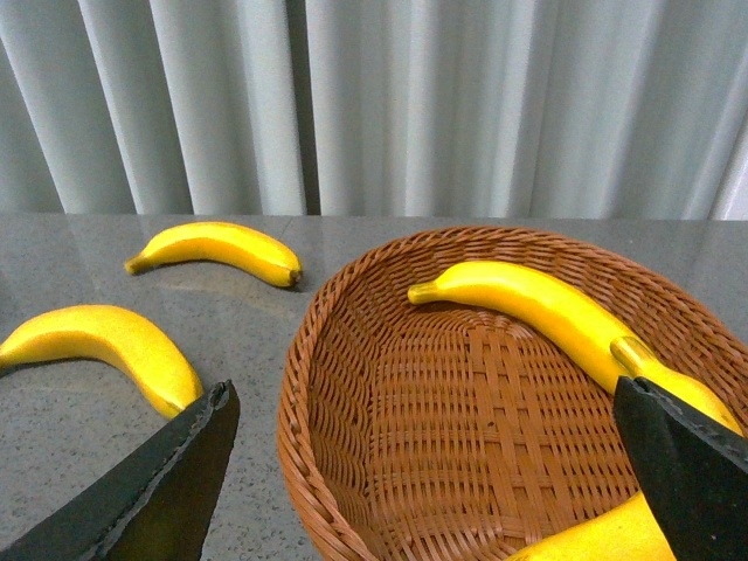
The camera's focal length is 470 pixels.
Does the TCP fall short of the wicker basket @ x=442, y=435 after 54mm along its heading? Return a boolean. Answer: true
How far would my fingertips travel in a straight line to get to the banana @ x=110, y=333? Answer: ~299mm
Give the horizontal offset in the image from the fingertips to the wicker basket. Answer: 32mm to the right
on the wrist cam picture how far up or down is the wicker basket from where the fingers aim Answer: 145mm down
